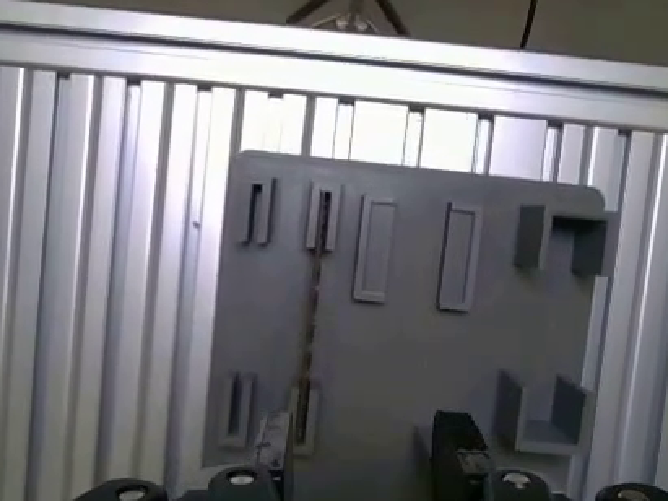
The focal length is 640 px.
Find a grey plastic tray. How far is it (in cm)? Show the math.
Pixel: (459, 283)
Edge pixels: (215, 338), (579, 375)
Size in the image = sqrt((579 - 215)^2 + (375 - 338)^2) = 366 px
Actual size ≈ 20.6 cm
Distance from the camera = focal length * actual size / size in the image = 640 * 20.6 / 366 = 36.0 cm
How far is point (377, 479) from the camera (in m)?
0.365
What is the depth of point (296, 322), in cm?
35.8
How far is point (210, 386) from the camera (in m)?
0.363
